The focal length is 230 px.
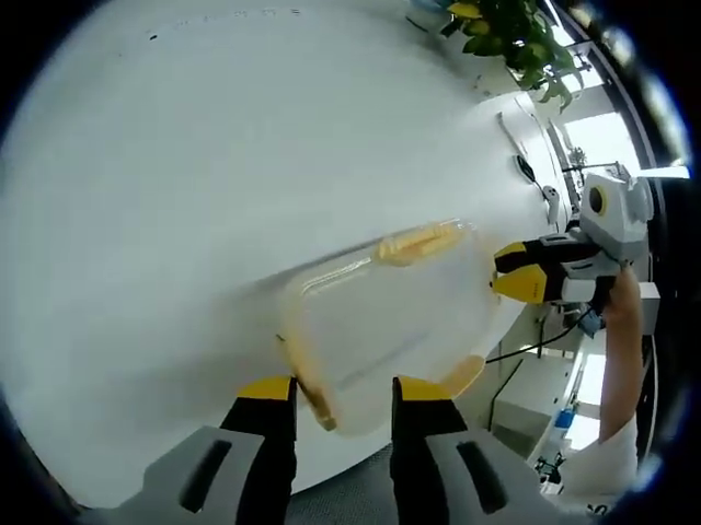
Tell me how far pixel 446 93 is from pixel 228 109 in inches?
13.64

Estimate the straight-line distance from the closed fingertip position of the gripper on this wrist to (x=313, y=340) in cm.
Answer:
5.8

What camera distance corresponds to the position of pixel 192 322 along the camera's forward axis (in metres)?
0.136

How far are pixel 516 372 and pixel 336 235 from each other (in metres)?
2.547

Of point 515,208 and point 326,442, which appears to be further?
point 515,208

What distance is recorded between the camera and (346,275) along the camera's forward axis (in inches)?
7.49

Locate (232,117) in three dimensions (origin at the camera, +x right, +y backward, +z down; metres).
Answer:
(-0.098, -0.147, -0.130)

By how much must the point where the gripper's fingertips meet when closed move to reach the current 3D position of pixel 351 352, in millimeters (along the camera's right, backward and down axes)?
(5, -67, 20)

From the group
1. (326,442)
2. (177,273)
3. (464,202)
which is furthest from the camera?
(464,202)

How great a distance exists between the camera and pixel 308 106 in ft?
0.584

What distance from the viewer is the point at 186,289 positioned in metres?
0.136

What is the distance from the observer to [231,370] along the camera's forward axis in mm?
147

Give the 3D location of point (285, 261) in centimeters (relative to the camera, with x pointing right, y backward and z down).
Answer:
(-4.7, -16.9, -0.6)

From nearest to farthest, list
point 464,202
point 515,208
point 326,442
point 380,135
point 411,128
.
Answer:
point 326,442 → point 380,135 → point 411,128 → point 464,202 → point 515,208

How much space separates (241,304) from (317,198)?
0.102 metres

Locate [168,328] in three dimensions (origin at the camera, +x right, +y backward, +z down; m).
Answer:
(-0.131, -0.127, 0.042)

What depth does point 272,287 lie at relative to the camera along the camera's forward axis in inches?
6.48

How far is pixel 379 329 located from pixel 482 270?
187 mm

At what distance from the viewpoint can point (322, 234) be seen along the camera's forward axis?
0.601 feet

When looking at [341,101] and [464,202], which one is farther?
[464,202]

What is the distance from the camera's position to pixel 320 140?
18.3cm

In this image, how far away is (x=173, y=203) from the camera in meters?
0.130

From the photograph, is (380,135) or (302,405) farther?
(380,135)

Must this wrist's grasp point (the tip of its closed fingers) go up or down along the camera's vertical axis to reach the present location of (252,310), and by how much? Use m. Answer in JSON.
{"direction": "up", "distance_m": 0.022}

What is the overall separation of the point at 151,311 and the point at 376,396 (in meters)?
0.211

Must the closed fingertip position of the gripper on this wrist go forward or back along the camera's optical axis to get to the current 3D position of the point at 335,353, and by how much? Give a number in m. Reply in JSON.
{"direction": "forward", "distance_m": 0.060}

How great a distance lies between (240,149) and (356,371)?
213 mm
